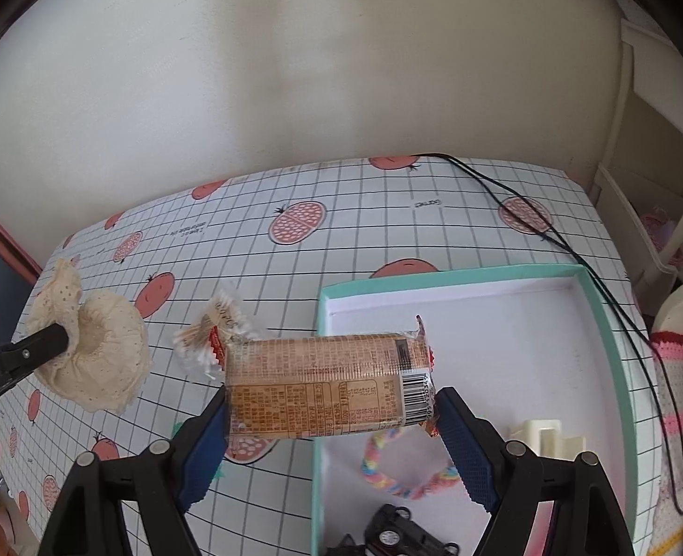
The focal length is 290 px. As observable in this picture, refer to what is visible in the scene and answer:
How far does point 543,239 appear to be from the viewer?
24.4 cm

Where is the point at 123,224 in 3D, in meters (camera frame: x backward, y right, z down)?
(-0.450, -0.433, -0.122)

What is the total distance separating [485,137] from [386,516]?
18.38 inches

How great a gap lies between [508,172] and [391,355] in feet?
1.088

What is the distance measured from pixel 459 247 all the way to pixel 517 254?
6.0 cm

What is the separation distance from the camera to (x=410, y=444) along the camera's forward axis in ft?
0.534

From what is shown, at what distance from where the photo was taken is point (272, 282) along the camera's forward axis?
27.2cm

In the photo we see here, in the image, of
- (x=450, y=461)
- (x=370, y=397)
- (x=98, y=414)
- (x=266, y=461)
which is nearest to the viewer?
(x=370, y=397)

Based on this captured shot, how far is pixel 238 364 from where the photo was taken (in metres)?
0.098

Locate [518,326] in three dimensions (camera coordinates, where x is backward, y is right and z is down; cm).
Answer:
(-19.5, 14.1, 3.4)

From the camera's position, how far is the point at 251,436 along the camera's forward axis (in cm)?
8.9

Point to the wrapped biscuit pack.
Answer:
(325, 385)

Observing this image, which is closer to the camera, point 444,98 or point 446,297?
point 446,297

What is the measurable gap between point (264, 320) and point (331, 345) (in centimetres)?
15.6

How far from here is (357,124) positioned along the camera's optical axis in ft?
1.277

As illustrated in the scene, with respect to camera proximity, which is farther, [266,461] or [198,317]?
[198,317]

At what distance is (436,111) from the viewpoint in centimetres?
34.9

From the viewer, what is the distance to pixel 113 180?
489mm
